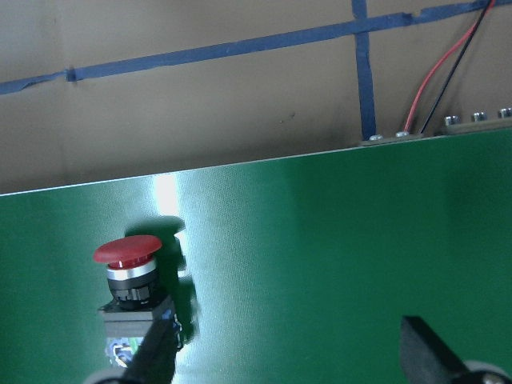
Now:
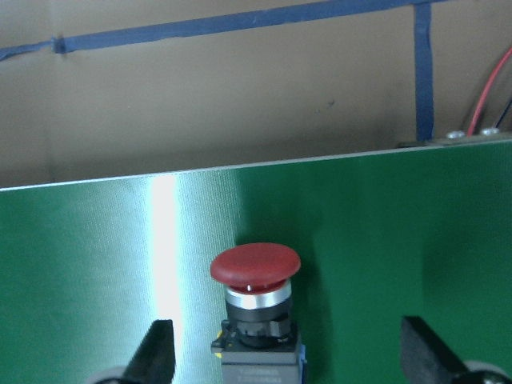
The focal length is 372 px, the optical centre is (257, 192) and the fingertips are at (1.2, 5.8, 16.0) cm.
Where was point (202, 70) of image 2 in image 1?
[186, 91]
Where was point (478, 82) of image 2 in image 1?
[409, 94]
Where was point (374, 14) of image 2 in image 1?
[323, 42]
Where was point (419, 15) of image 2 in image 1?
[359, 42]
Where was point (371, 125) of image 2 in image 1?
[326, 132]
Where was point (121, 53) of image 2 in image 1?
[121, 80]
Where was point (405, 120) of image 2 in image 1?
[352, 127]
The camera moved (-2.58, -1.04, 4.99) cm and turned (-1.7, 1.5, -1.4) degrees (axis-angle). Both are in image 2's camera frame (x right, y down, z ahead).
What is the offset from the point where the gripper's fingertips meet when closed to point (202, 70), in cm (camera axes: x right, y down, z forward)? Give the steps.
Same point in image 1: (186, 91)
Lens distortion: small
With the camera's turn undone = (186, 91) rotated by (1.7, -1.5, 1.4) degrees = (178, 77)
Parallax in x = 178 - 202 = -24 px
Pixels from centre = 178 - 257 = -79 px
Depth = (focal length * move right - pixels from centre * move ahead) / parallax = (372 * (-2.58) - (-79) * 4.99) / (-24) = (-959.76 - (-394.21)) / (-24) = -565.55 / (-24) = 23.6 cm
Right of the camera = (x - centre x) * depth / focal length = (202 - 257) * 23.6 / 372 = -3.5 cm
Down from the camera = (y - centre y) * depth / focal length = (70 - 192) * 23.6 / 372 = -7.7 cm
From the fingertips = (right, down, depth) - fingertips = (-3.5, -7.7, 23.6) - (1.2, 5.8, 16.0) = (-4.7, -13.5, 7.6) cm
Would closing now pinch that exact spot? no
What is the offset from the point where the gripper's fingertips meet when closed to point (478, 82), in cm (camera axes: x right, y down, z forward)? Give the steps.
Same point in image 1: (409, 94)
Lens distortion: small
With the camera's turn undone = (409, 94) rotated by (1.7, -1.5, 1.4) degrees = (401, 87)
Parallax in x = 401 - 478 = -77 px
Pixels from centre = 401 - 257 = 144 px
Depth = (focal length * move right - pixels from centre * move ahead) / parallax = (372 * (-2.58) - 144 * 4.99) / (-77) = (-959.76 - 718.56) / (-77) = -1678.32 / (-77) = 21.8 cm
Right of the camera = (x - centre x) * depth / focal length = (478 - 257) * 21.8 / 372 = 13.0 cm
Down from the camera = (y - centre y) * depth / focal length = (82 - 192) * 21.8 / 372 = -6.4 cm
From the fingertips = (right, down, depth) - fingertips = (13.0, -6.4, 21.8) - (1.2, 5.8, 16.0) = (11.8, -12.2, 5.8) cm
Would closing now pinch that exact spot? no
